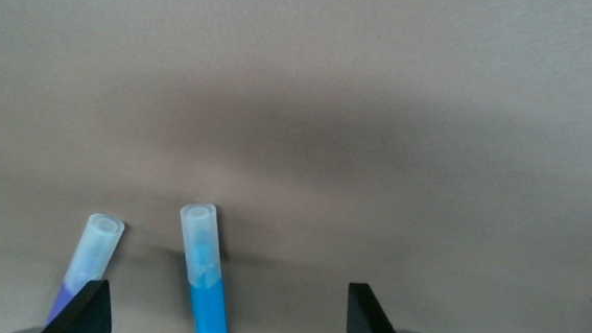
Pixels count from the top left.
the purple marker at [89, 254] alignment move from the gripper axis (cm): left: 6.3; up: 1.1
the purple marker at [89, 254] forward offset from the fingertips along the tool axis (cm): 1.3
